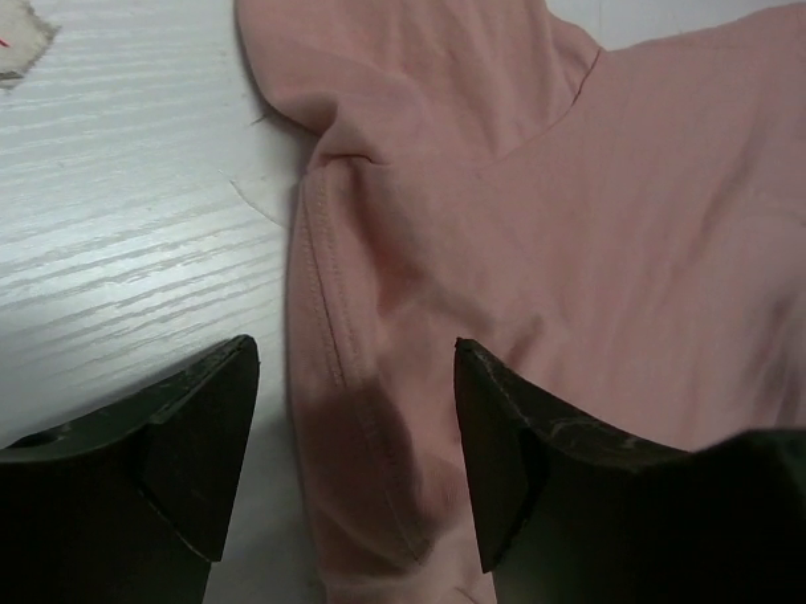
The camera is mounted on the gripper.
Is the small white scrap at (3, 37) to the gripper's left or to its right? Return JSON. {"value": "left"}
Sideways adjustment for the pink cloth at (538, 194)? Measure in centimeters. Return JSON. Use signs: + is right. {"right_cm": 7.9}
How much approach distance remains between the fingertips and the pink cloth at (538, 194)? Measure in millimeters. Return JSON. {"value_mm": 99}
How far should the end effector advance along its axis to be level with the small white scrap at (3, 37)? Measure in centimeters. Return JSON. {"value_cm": 4.6}
